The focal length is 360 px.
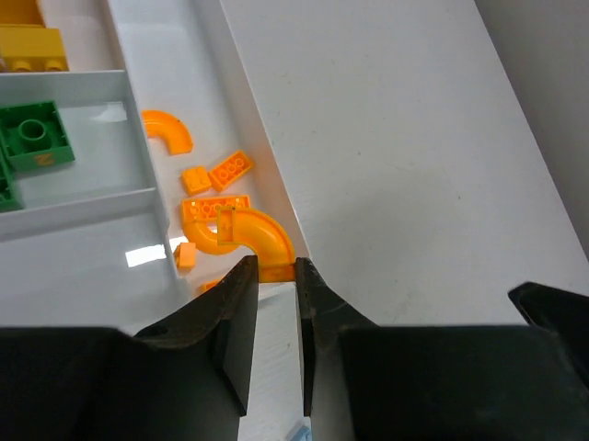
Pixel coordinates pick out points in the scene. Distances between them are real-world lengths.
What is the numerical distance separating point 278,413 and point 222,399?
19.4cm

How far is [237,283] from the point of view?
0.361 ft

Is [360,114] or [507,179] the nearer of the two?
[360,114]

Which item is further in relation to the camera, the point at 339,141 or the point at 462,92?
the point at 462,92

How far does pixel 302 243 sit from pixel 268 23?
0.713ft

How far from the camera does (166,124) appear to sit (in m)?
0.250

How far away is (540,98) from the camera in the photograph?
480 mm

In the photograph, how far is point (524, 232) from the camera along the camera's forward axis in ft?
1.324

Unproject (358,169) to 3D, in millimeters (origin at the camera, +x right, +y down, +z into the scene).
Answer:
(56, -51, 326)

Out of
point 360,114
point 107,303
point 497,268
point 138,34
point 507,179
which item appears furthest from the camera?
point 507,179

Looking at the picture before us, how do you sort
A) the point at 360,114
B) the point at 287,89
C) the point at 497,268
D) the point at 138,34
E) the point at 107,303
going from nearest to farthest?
the point at 107,303 → the point at 138,34 → the point at 287,89 → the point at 360,114 → the point at 497,268

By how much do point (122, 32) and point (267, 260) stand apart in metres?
0.228

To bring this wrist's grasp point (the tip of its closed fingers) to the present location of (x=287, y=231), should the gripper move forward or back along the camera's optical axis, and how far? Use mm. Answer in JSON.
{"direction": "forward", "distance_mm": 101}

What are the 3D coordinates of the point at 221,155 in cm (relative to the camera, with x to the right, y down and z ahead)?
(-5.7, -5.3, 27.1)

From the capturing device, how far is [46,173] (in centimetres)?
21.8

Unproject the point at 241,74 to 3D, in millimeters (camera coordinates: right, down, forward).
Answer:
(-39, -107, 255)

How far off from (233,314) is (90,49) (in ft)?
0.828

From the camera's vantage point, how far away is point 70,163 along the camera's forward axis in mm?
225

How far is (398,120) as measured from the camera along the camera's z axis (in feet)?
1.191

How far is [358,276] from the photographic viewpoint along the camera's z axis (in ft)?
0.976

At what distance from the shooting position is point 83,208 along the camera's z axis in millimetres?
203

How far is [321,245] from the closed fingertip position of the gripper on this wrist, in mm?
143

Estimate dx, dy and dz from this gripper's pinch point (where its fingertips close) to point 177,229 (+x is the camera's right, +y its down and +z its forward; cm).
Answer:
(-7.5, -1.4, 9.3)

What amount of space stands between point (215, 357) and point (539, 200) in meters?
0.482

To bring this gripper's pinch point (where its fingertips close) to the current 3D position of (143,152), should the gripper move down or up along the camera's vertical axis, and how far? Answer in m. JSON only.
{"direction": "up", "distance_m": 0.065}

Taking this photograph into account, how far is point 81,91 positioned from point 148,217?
0.292ft

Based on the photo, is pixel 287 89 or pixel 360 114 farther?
pixel 360 114
